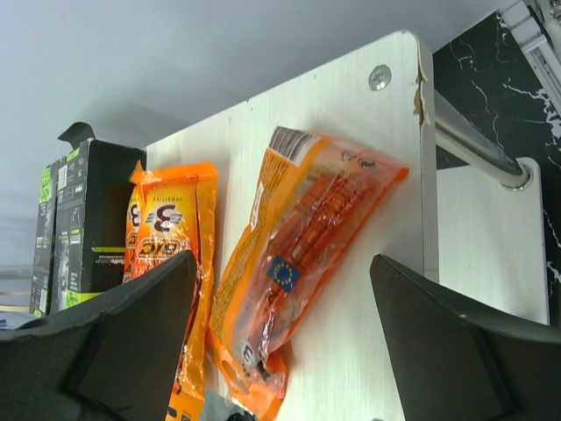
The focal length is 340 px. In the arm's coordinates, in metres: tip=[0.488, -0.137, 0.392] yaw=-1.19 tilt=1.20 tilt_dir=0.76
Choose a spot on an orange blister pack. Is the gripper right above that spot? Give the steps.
Orange blister pack: at (308, 254)
Spot straight below the gripper: (298, 259)
Error right in the picture: about 0.003 m
Error up in the picture: about 0.002 m
Picture right, in the arm's axes = (cos(yaw), sin(yaw)) = (cos(-1.19), sin(-1.19)) = (0.372, -0.928)
Picture up, in the arm's axes = (-sin(yaw), cos(yaw)) = (0.928, 0.372)
Move = error right * picture right + error up * picture up = 0.003 * (0.372, -0.928) + 0.002 * (0.928, 0.372) = (0.003, -0.002) m
Target = tip + move = (0.488, -0.137) + (0.003, -0.002) = (0.491, -0.139) m
Distance to move = sqrt(0.003^2 + (-0.002)^2) = 0.004 m
Lined up (within 0.02 m)? 0.004 < 0.02, so yes
